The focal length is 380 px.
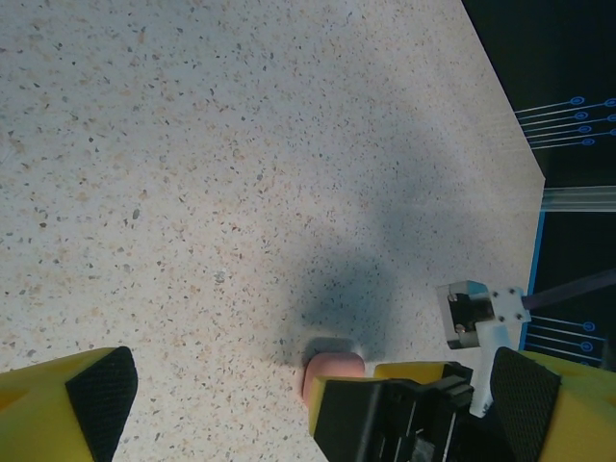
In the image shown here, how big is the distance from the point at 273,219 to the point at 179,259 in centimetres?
7.3

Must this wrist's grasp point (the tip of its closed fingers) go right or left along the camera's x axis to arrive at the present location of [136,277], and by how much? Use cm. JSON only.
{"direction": "left", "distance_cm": 9.2}

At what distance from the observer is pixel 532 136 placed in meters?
0.656

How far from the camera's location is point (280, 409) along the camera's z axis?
273mm

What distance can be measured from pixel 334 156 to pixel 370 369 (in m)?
0.199

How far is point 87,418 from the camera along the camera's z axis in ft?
0.252

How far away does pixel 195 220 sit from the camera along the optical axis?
0.725 feet

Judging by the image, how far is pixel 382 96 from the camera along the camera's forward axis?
0.349m

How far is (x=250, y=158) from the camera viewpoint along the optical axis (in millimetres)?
247

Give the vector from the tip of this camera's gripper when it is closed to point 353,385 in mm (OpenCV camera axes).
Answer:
(25, 55, 121)

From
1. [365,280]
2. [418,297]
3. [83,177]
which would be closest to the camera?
[83,177]

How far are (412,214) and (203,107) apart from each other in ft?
0.823

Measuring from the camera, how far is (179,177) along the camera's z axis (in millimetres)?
213

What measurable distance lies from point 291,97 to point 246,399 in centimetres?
21.2

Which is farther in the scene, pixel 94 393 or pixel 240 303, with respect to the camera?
pixel 240 303

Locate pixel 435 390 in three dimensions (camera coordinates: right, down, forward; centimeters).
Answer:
(7.3, 9.1, 21.2)

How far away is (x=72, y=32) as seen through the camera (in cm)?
17.3

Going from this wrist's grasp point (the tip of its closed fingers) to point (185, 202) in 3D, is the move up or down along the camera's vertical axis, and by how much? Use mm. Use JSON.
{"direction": "up", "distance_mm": 50}

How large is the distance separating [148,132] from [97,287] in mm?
84

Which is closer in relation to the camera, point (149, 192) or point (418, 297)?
point (149, 192)

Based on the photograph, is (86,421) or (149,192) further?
(149,192)

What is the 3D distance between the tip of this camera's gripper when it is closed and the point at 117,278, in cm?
13.9

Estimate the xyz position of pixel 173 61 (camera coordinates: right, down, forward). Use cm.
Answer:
(-7.5, -9.5, 20.8)

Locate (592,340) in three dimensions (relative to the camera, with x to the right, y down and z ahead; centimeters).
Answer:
(51.2, 19.7, 66.7)

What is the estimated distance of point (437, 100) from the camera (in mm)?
426

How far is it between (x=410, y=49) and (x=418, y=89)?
0.041m

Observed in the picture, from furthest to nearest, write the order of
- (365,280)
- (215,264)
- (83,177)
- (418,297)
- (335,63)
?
(418,297), (365,280), (335,63), (215,264), (83,177)
